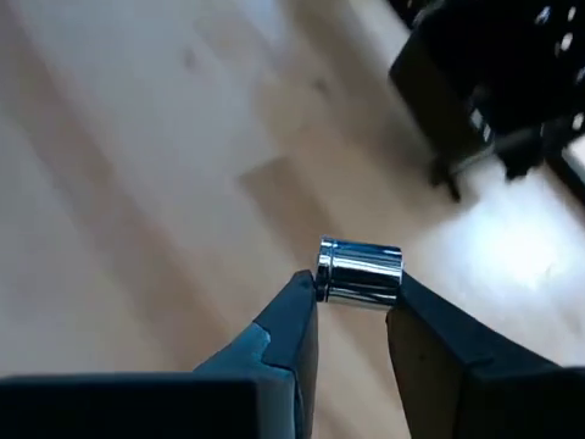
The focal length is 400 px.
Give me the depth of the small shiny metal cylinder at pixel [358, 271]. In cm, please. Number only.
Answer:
9.2
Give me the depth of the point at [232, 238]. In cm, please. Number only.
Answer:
22.9
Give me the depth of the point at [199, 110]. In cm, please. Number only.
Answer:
25.9
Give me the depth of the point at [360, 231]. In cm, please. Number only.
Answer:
26.7
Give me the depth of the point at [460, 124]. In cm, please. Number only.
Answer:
24.2
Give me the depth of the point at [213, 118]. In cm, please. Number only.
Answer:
26.1
